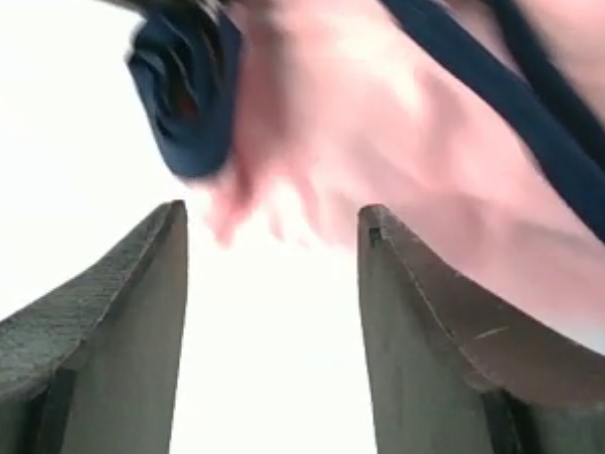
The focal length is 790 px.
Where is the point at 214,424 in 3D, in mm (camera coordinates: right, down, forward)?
(-26, 58, 240)

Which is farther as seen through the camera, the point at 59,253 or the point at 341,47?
the point at 59,253

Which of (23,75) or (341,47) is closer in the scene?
(341,47)

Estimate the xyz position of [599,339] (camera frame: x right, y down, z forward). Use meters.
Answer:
(0.063, 0.024, 0.174)

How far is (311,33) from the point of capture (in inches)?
6.89

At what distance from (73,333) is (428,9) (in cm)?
10.3

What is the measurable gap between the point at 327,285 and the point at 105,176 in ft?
0.267

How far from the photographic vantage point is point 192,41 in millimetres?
175

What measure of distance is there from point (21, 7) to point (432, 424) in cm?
21.5

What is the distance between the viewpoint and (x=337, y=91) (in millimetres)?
174

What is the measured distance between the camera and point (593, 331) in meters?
0.173

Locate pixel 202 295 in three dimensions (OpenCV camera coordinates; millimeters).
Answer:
(-29, 19, 231)

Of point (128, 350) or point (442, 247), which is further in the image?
point (442, 247)

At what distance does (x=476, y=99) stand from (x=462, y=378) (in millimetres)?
95

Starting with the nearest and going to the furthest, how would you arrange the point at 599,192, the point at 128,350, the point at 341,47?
the point at 128,350 → the point at 599,192 → the point at 341,47

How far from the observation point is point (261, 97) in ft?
0.602

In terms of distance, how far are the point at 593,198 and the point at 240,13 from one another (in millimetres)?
89

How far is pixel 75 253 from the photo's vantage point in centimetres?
25.7

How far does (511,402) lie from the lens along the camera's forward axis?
62 millimetres

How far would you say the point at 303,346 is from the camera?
21.6 centimetres

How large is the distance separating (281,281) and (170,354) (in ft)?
0.298

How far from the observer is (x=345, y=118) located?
0.574 feet

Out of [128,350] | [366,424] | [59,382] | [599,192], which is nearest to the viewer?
[59,382]
